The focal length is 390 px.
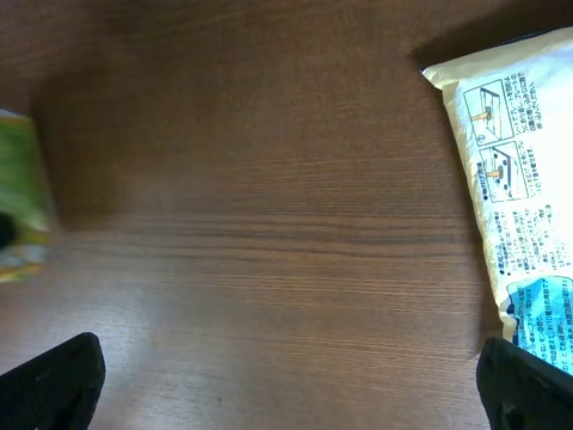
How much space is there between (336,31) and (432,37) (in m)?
0.06

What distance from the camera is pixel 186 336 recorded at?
34.0 cm

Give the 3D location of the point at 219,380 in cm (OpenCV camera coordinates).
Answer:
(-5.9, 14.4, 33.7)

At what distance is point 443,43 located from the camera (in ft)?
0.79

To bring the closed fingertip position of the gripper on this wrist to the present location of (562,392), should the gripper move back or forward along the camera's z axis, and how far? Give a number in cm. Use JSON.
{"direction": "back", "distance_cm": 2.8}

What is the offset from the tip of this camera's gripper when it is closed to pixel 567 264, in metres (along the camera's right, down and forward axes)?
(0.150, -0.008, 0.110)

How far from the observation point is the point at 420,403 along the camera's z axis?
0.929ft

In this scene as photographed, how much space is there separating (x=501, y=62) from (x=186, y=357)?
324 millimetres

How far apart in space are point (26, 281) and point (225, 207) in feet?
0.80

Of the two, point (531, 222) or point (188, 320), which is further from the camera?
point (188, 320)

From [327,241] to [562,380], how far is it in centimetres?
21.7

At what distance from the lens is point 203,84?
0.973ft

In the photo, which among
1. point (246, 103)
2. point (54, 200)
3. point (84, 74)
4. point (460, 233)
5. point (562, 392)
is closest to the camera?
point (562, 392)

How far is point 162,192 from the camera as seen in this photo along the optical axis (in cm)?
32.4

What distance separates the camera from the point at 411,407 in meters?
0.29

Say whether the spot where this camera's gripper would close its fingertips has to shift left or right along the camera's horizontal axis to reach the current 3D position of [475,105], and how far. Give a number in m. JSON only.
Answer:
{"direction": "right", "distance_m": 0.105}

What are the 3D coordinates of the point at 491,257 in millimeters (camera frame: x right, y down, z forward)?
(121, 25, 227)

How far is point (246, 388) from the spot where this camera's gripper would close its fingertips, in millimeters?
263

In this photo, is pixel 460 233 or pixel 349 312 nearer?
pixel 460 233

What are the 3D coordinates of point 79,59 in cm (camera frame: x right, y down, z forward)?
(-17.7, -13.3, 32.9)

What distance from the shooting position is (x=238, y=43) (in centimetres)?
28.3

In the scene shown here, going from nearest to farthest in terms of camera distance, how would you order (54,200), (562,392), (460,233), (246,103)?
(562,392) → (460,233) → (246,103) → (54,200)

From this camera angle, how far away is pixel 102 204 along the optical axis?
347mm

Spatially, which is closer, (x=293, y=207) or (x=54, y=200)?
(x=293, y=207)

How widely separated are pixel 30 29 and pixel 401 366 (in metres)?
0.42

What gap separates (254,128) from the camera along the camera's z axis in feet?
0.95

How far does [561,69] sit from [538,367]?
0.18 metres
